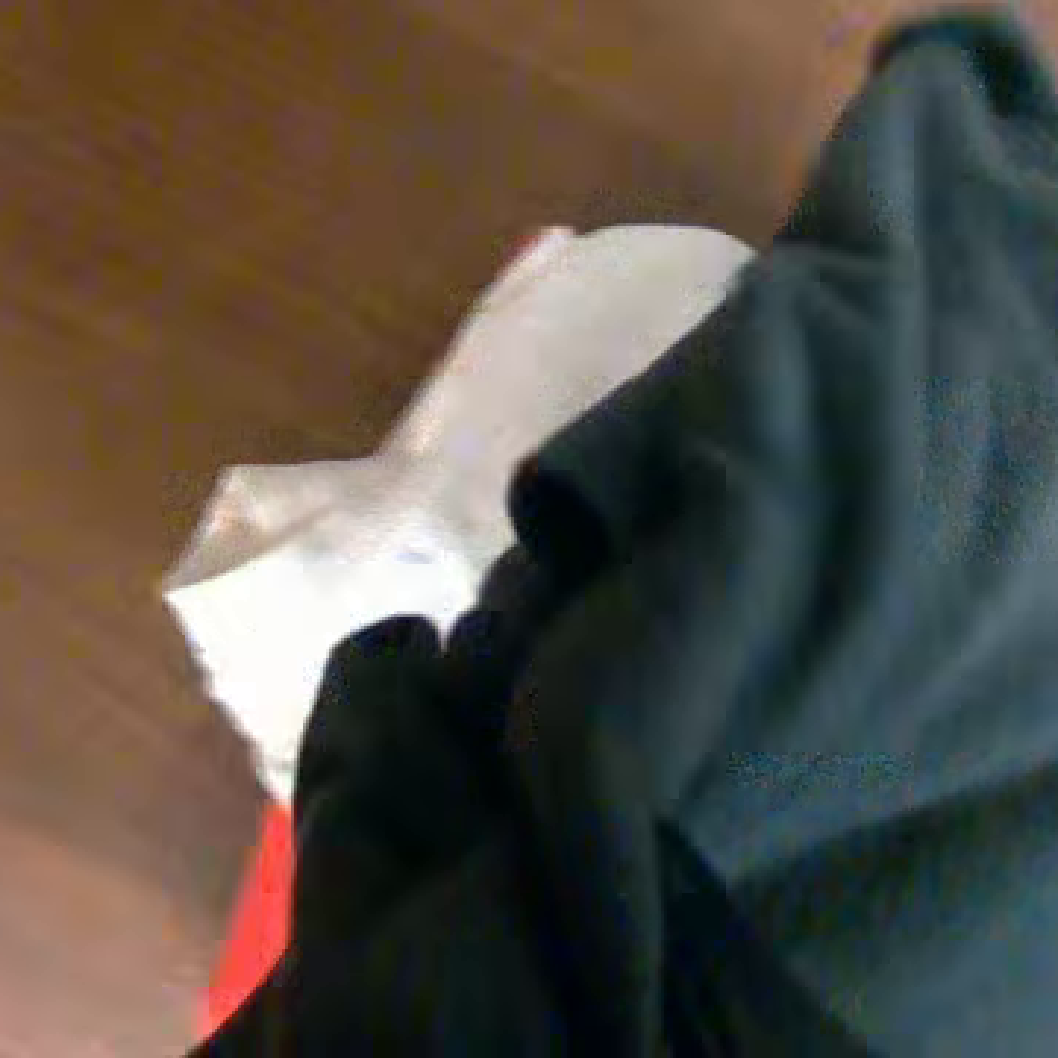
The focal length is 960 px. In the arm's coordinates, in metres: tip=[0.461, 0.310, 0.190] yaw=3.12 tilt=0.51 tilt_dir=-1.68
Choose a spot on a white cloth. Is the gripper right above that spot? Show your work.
White cloth: at (339, 545)
Going straight down, the gripper lands at: (503, 675)
Error right in the image: about -0.040 m
Error up in the image: about 0.036 m
Image right, in the arm's axes = (cos(yaw), sin(yaw)) = (cos(3.12), sin(3.12)) = (-1.000, 0.022)
Image up, in the arm's axes = (-sin(yaw), cos(yaw)) = (-0.022, -1.000)
Move = error right * image right + error up * image up = -0.040 * (-1.000, 0.022) + 0.036 * (-0.022, -1.000) = (0.039, -0.037) m
New position = tip + move = (0.461, 0.310) + (0.039, -0.037) = (0.500, 0.273) m
Length of the move = sqrt(0.039^2 + (-0.037)^2) = 0.054 m
Lined up (within 0.02 m)? 0.054 >= 0.02, so no
